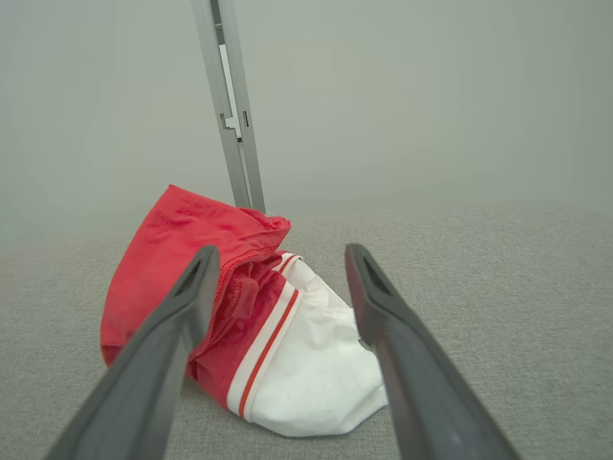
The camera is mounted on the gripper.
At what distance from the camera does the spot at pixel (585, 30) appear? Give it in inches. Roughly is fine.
25 inches

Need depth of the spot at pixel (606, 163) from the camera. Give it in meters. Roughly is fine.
0.74 meters

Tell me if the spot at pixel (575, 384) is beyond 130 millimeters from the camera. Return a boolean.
true

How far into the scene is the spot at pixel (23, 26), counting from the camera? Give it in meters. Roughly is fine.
0.62 meters

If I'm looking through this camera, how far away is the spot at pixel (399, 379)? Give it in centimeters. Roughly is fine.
7 centimeters

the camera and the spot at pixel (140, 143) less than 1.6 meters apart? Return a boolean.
true

